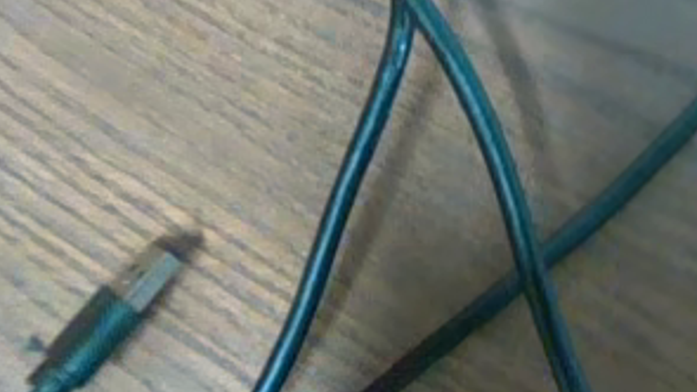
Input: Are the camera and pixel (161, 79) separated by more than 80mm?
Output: Yes.
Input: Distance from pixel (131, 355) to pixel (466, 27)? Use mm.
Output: Best guess: 100mm.
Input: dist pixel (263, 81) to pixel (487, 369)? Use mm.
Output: Estimated: 79mm.
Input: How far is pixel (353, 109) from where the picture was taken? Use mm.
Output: Looks like 168mm.
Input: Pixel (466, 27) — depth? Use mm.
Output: 170mm, roughly.
